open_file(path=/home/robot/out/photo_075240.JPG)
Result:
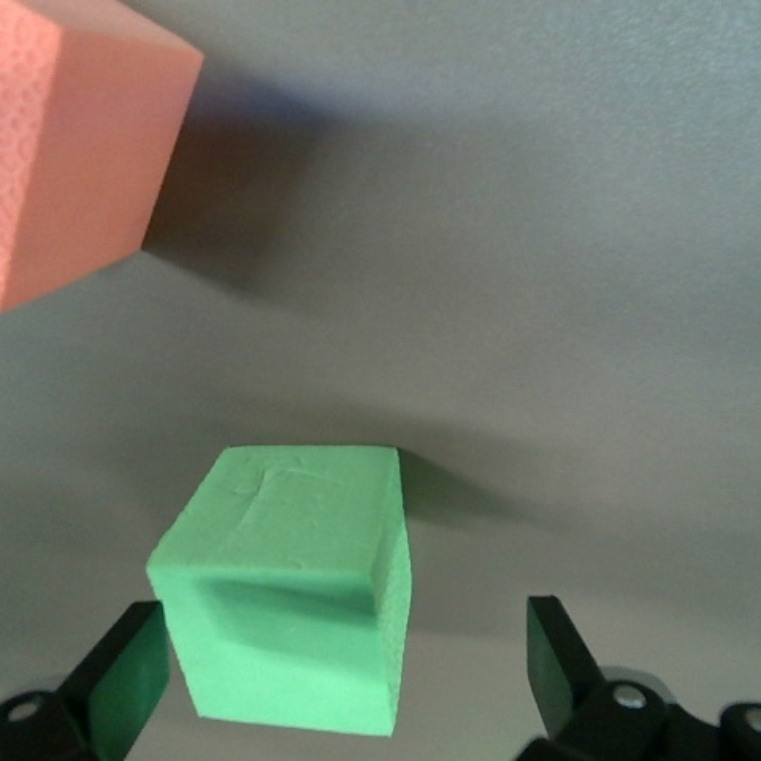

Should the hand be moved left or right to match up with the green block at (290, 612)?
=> left
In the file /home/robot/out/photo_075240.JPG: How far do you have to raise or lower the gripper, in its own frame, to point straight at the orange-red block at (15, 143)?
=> 109 millimeters up
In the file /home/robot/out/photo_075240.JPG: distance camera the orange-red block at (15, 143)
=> around 112 millimeters
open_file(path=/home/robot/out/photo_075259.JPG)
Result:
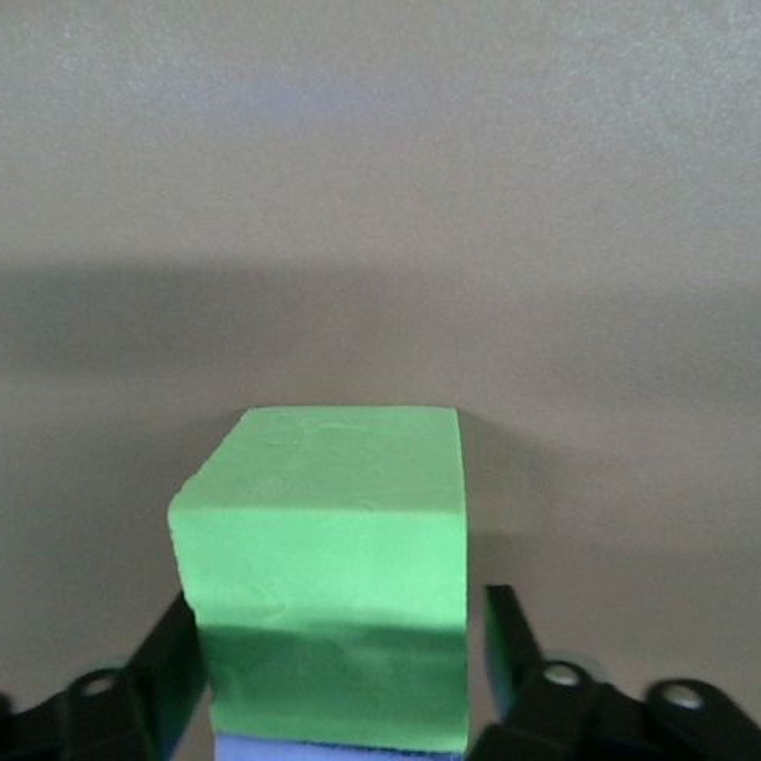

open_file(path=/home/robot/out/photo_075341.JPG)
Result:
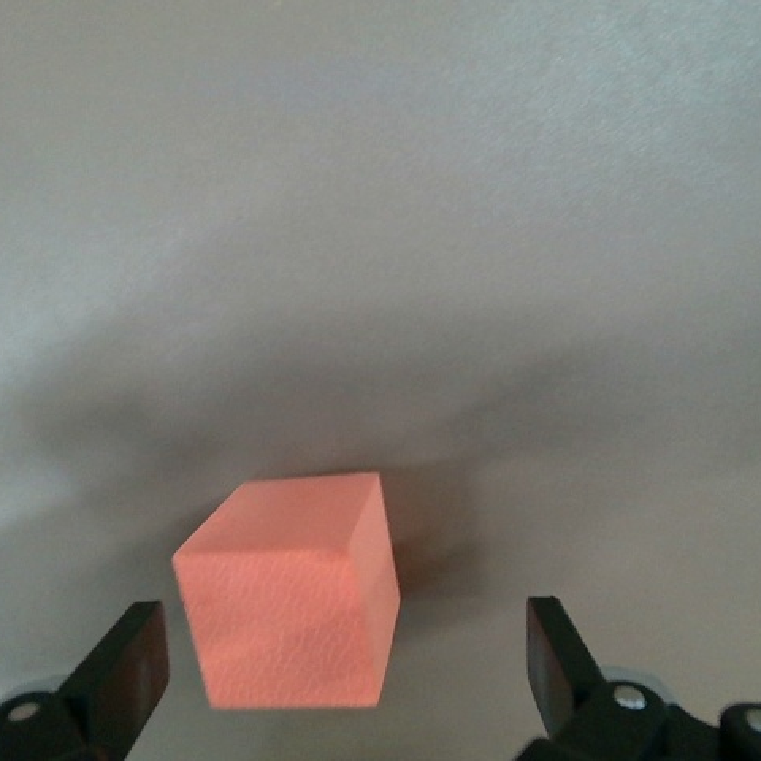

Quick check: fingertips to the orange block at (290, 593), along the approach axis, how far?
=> around 31 millimeters
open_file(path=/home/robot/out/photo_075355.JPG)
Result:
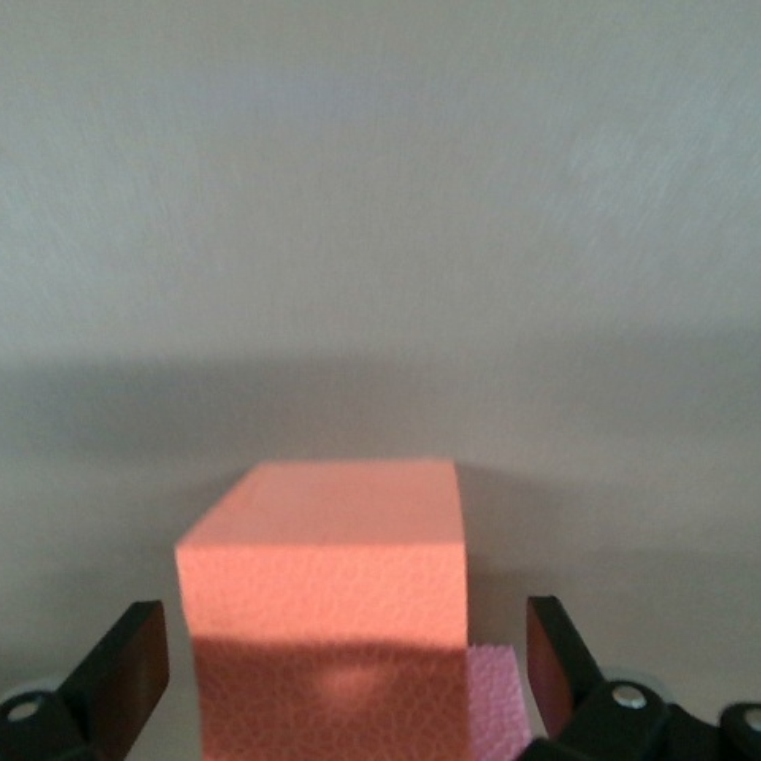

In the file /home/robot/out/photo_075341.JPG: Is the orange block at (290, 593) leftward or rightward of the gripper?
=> left
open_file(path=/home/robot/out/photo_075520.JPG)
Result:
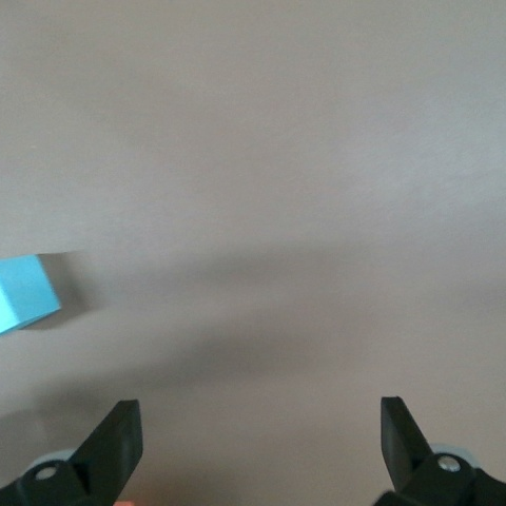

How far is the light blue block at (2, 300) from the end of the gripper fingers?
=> around 310 millimeters
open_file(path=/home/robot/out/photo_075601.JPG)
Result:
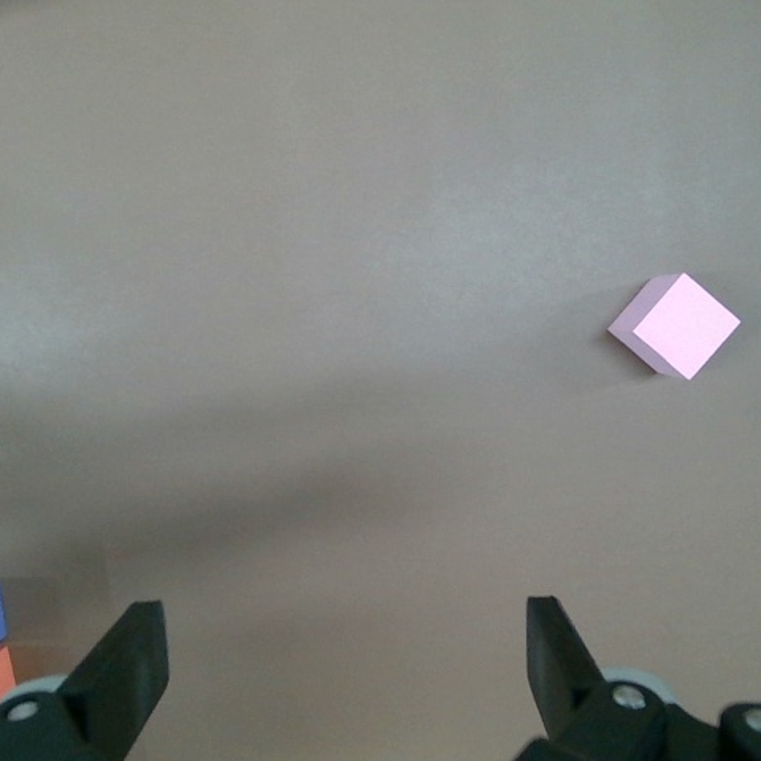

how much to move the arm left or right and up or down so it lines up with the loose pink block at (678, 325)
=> 237 millimeters to the right / 68 millimeters up
